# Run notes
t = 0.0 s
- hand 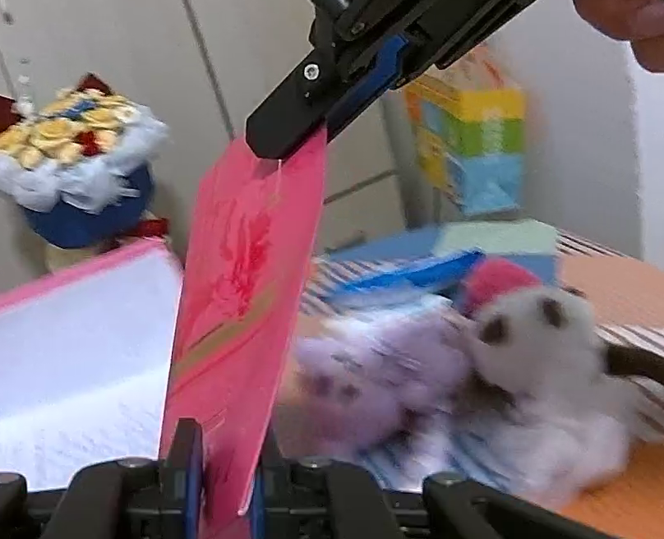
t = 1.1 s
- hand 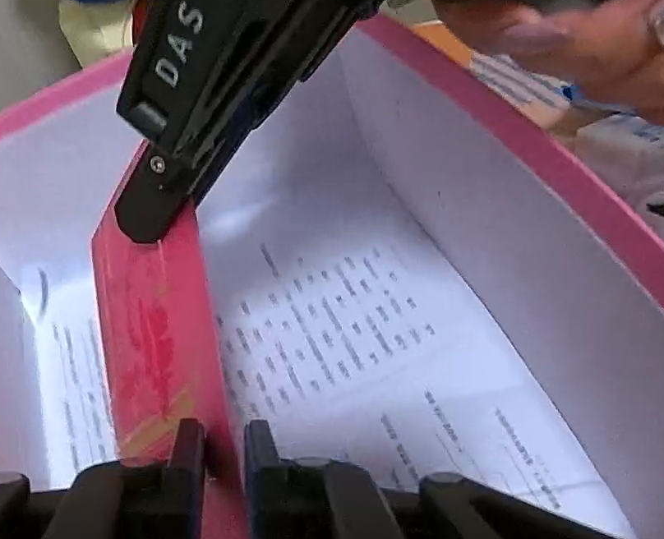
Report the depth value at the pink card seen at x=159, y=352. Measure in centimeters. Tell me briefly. Depth: 17.7cm.
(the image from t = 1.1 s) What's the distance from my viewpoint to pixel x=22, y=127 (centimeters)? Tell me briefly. Close to 23.8cm.
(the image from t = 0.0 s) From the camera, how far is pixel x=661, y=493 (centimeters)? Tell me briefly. About 27.3cm.
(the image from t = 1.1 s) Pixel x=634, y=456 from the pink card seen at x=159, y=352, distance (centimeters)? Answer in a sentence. My estimate is 15.0cm.
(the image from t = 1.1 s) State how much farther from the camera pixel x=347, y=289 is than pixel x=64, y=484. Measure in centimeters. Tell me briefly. Approximately 4.7cm.
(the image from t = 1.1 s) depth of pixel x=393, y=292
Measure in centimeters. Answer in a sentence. Pixel x=393, y=292 sits about 26.5cm away.
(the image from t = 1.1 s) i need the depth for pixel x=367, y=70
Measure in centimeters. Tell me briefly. Somewhere near 24.7cm.
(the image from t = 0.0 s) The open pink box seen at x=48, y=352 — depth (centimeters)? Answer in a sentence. The camera is 43.9cm from the open pink box seen at x=48, y=352.
